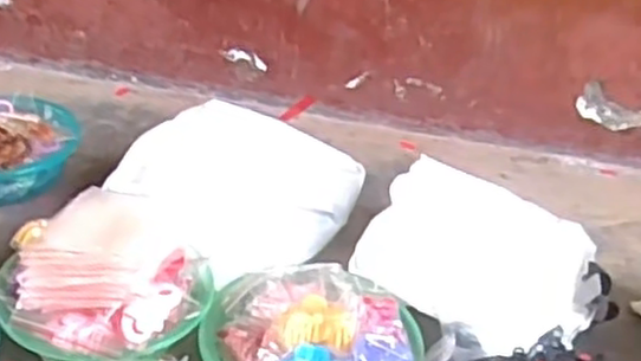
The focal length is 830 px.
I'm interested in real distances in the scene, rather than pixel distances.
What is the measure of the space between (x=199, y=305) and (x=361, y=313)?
17.8 centimetres

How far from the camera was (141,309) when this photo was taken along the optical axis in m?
0.855

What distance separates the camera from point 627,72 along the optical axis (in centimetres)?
139.0

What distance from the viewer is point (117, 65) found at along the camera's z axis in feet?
4.961

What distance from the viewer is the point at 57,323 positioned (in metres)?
0.854

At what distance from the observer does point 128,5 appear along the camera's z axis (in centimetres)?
145.4

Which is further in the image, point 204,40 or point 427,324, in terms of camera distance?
point 204,40

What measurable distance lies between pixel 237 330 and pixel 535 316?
369 mm

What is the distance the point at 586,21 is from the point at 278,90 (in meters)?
0.536

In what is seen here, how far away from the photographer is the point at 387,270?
1.042 metres

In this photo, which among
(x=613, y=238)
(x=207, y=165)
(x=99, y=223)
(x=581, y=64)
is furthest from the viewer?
(x=581, y=64)

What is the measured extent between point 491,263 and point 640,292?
0.797 feet

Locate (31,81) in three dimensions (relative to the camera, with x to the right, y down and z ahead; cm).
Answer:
(-52.6, -18.1, 148.9)

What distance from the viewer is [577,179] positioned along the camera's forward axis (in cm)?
142.2

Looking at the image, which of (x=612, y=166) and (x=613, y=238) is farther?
(x=612, y=166)

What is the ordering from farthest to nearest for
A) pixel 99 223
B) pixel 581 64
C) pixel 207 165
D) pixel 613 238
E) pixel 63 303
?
1. pixel 581 64
2. pixel 613 238
3. pixel 207 165
4. pixel 99 223
5. pixel 63 303

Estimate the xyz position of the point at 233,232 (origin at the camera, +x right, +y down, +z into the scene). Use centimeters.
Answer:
(-11.2, 6.7, 107.0)

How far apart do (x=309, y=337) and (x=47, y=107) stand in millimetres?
609

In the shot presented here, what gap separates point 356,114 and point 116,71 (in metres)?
0.450

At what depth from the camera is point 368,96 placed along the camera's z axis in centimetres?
148.6

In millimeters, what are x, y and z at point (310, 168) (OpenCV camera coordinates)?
(-15, -18, 1227)

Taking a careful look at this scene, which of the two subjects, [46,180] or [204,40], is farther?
[204,40]

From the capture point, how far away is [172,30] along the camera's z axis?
1467 mm
